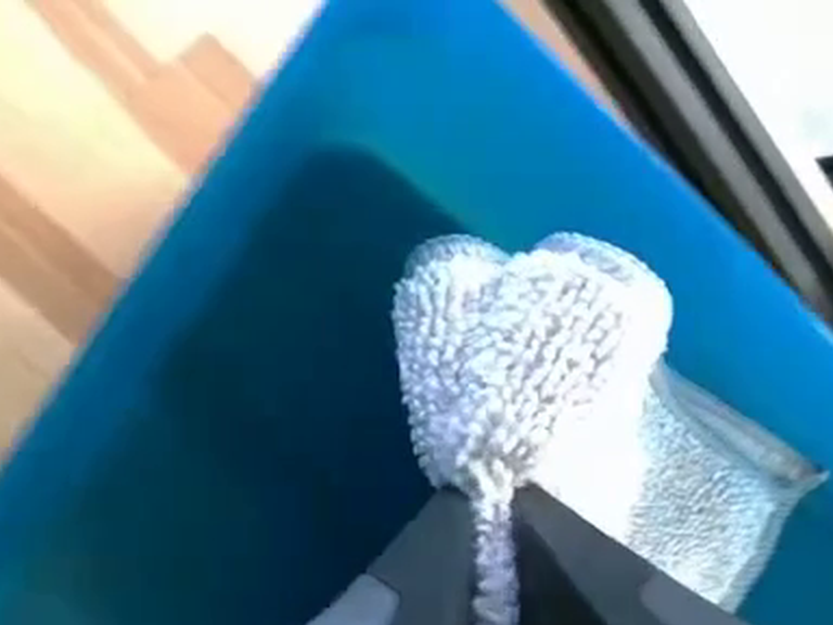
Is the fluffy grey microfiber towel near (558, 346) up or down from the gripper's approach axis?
up

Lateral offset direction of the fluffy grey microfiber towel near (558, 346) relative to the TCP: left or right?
right

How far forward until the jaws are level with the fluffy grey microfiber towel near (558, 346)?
16mm

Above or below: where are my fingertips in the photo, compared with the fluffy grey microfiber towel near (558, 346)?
below

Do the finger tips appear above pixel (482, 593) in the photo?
yes

